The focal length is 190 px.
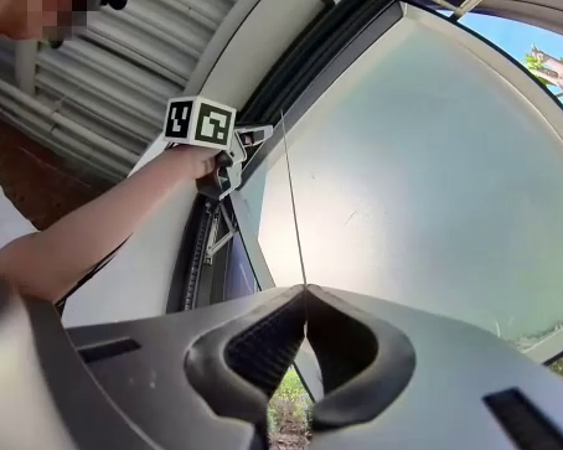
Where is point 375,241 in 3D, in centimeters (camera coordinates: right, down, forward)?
(19.4, 3.8, 36.6)

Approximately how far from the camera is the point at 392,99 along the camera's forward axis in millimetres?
307

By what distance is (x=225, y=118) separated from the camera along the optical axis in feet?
0.779

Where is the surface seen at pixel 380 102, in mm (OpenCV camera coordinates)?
(218, -273, 327)

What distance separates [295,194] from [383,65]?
1.344ft

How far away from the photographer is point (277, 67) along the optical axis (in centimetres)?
92.1

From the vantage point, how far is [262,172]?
61.8 cm

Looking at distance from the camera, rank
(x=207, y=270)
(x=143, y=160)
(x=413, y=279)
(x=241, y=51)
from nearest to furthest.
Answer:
(x=413, y=279) < (x=207, y=270) < (x=143, y=160) < (x=241, y=51)

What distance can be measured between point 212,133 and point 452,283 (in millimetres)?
468

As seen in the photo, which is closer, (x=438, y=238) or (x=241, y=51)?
(x=438, y=238)

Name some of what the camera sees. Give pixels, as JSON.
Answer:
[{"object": "cord", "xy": [293, 208]}]

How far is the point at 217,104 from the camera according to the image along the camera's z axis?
220 millimetres

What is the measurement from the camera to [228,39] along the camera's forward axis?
32.45 inches

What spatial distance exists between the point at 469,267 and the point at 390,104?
0.368m

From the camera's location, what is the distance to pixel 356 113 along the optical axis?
14.63 inches

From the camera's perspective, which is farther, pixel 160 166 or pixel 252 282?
pixel 252 282

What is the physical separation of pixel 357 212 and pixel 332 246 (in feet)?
0.334

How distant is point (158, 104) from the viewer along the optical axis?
132.3cm
